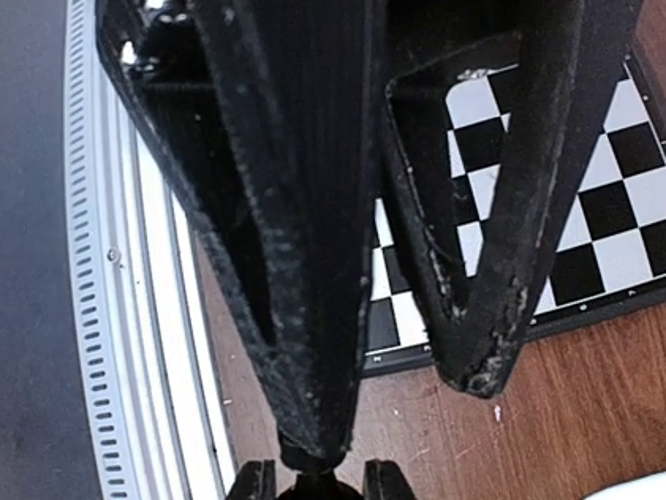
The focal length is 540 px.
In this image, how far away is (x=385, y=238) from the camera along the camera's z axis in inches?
13.25

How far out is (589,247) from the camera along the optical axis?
29.6 centimetres

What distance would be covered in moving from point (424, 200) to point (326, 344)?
45 mm

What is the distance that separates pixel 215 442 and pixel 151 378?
72 millimetres

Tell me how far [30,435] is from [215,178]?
0.458m

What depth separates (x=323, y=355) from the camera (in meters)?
0.064

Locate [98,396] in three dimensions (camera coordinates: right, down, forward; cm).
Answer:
(-18.8, 12.2, 39.8)

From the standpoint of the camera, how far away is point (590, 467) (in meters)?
0.285

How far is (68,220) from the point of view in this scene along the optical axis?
1.453 ft

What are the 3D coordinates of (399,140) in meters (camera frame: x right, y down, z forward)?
(0.013, -0.021, 0.101)

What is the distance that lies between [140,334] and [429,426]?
0.745ft

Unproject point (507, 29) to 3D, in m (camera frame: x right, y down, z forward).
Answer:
(0.027, -0.033, 0.074)

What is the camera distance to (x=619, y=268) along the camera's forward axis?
0.945 feet

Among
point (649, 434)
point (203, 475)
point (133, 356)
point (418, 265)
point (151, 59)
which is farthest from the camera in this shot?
point (133, 356)

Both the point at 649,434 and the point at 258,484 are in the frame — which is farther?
the point at 649,434

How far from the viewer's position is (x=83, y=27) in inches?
19.42

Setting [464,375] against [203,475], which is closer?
[464,375]

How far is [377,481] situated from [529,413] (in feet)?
0.830

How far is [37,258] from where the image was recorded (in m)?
0.448

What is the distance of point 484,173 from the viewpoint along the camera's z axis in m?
0.324

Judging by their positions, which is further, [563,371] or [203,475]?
[203,475]

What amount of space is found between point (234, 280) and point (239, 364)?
0.305 m

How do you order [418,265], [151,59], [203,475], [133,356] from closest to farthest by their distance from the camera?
[151,59] < [418,265] < [203,475] < [133,356]
